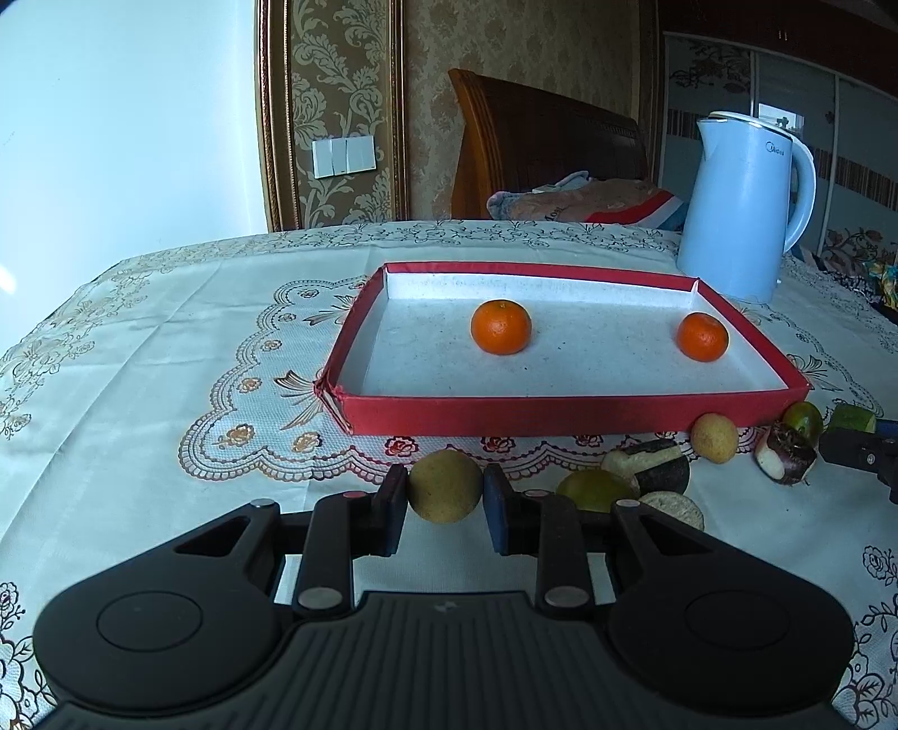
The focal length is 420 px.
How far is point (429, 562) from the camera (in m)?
0.167
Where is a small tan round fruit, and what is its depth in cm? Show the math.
Location: (444, 482)
Edge pixels: (444, 450), (444, 523)
Span in pixels = 523 - 450 = 73 px
Physical span: about 2.6 cm
Distance = focal length * physical span / span in pixels = 420 * 2.6 / 73 = 15.0 cm
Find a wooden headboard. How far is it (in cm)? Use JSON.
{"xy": [525, 138], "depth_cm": 127.6}
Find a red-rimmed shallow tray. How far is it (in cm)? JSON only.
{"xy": [603, 366], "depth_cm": 29.0}
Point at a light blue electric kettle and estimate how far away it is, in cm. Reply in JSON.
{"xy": [740, 229], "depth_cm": 39.4}
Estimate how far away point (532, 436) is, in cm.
23.0
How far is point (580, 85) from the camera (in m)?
1.633
